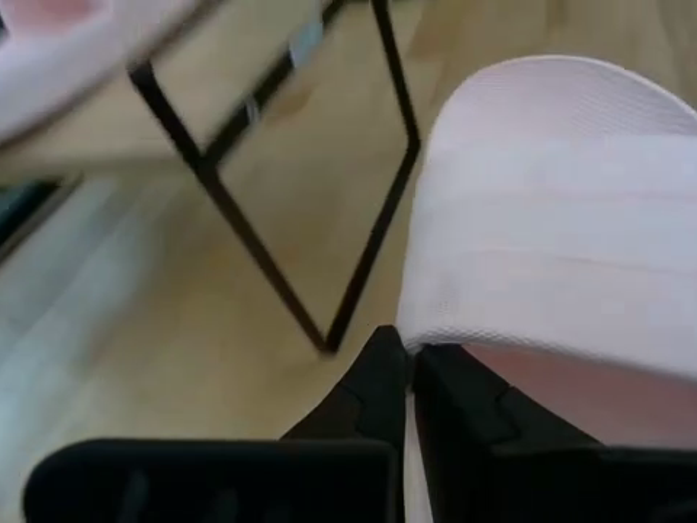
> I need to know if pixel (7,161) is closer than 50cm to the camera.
yes
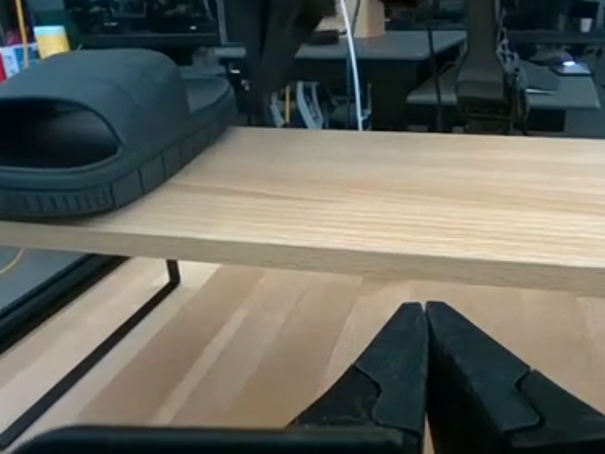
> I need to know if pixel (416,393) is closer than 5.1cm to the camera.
no
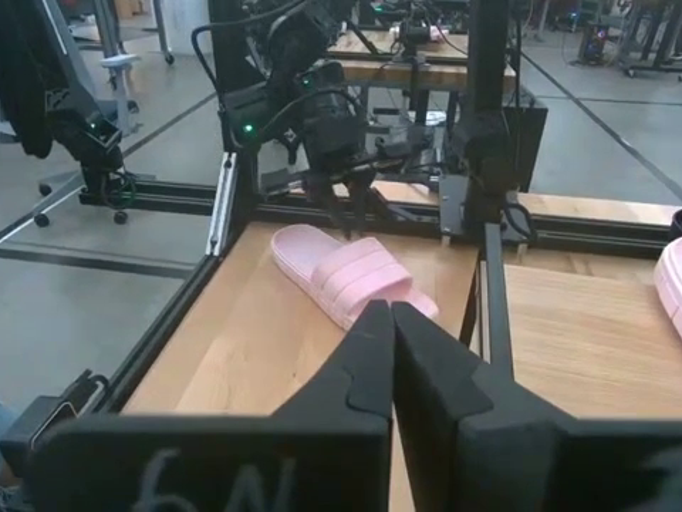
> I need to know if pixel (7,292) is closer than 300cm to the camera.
yes
